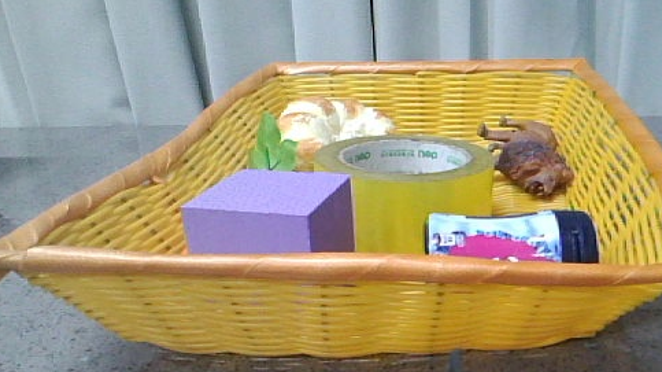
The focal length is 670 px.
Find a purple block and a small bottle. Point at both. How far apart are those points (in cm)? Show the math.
Purple block: pixel (270, 213), depth ≈ 29.2 cm
Small bottle: pixel (511, 236), depth ≈ 30.7 cm
Gap across the image ≈ 10.7 cm
Depth gap = 30.7 − 29.2 = 1.5 cm
Total distance = √(gap across the image² + depth gap²) = √(10.7² + 1.5²) = 10.8 cm
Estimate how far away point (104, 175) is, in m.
0.600
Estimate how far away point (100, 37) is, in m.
0.745
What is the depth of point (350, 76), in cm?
59.2
